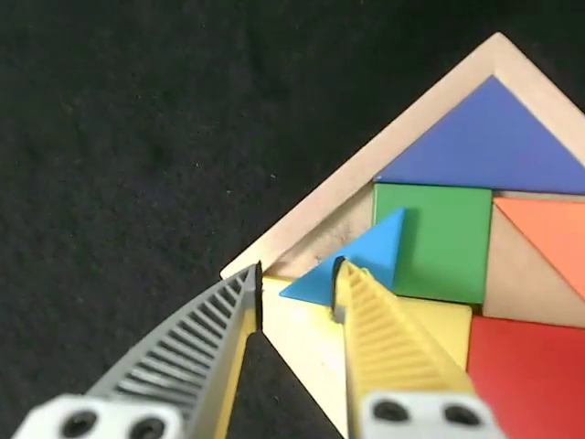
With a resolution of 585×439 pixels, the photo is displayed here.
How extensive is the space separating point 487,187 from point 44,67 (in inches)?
6.96

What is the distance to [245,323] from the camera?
0.114 metres

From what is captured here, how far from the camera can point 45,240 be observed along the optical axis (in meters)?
0.173

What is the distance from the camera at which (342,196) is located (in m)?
0.143

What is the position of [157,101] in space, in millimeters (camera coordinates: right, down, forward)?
(-49, -44, 163)

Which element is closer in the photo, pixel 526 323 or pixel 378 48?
pixel 526 323

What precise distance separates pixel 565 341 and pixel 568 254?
0.083 feet

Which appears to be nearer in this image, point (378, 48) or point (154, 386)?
point (154, 386)

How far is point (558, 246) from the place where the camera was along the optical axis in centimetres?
12.3

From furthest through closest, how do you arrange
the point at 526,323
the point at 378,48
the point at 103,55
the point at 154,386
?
the point at 103,55, the point at 378,48, the point at 526,323, the point at 154,386

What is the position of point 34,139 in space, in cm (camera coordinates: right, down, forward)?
(-10.4, -3.1, 17.5)

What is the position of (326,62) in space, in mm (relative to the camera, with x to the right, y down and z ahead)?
(16, -54, 149)

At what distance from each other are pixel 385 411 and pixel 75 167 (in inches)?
5.93

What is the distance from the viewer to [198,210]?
0.159m

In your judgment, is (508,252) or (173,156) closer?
(508,252)

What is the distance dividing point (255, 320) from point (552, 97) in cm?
11.1

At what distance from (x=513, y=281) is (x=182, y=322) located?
98 mm

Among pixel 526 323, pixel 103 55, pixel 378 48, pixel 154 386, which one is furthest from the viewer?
pixel 103 55

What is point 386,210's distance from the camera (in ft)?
0.439

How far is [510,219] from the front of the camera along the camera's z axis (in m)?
0.126

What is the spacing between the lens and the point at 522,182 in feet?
0.414

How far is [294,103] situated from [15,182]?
4.84 inches

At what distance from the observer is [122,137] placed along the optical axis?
0.166m
